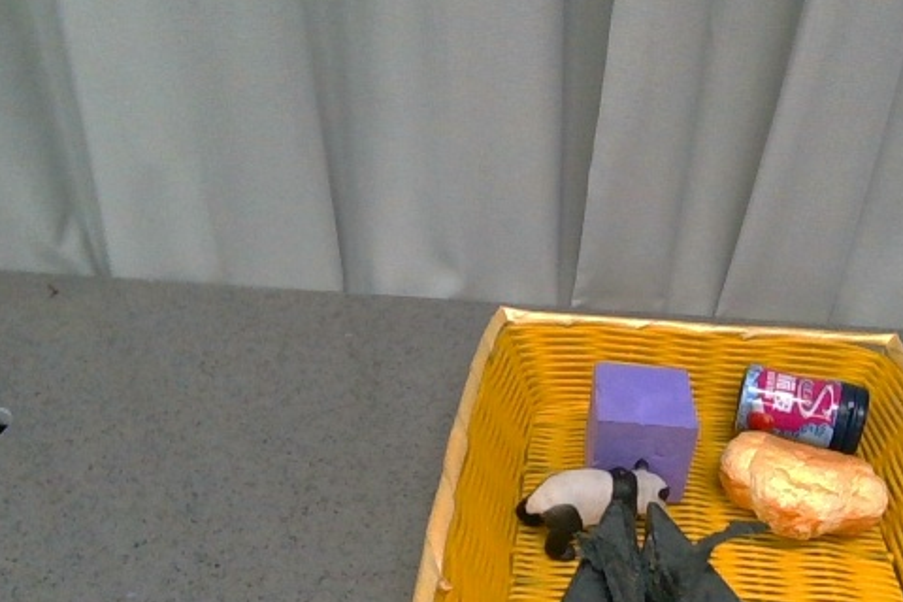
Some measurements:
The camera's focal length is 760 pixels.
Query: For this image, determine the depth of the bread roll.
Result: 411 millimeters
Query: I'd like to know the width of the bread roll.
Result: 53 millimeters
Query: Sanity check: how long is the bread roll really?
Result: 93 millimeters
